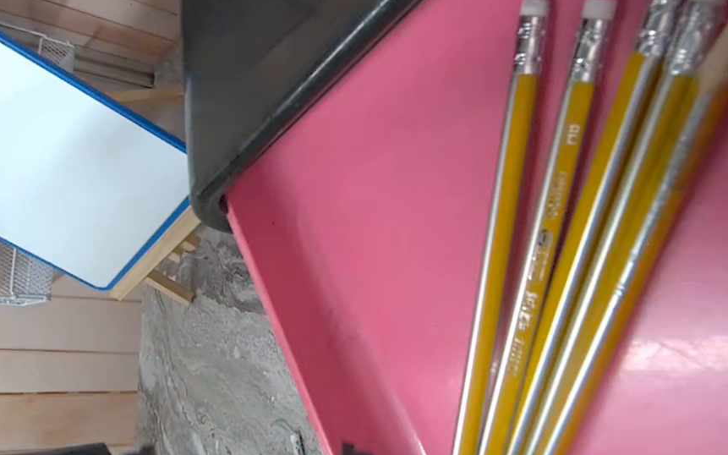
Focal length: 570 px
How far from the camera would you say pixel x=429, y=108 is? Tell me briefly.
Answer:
0.193 meters or so.
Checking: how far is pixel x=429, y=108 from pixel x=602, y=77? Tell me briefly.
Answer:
Best guess: 0.053 meters.
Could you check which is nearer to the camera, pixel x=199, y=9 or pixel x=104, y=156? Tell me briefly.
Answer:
Should be pixel x=199, y=9.
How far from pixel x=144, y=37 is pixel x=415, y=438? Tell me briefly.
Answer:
About 0.711 meters.
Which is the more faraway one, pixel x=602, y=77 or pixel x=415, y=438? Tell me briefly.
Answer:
Farther: pixel x=415, y=438
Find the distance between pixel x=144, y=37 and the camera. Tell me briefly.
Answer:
About 0.757 meters.
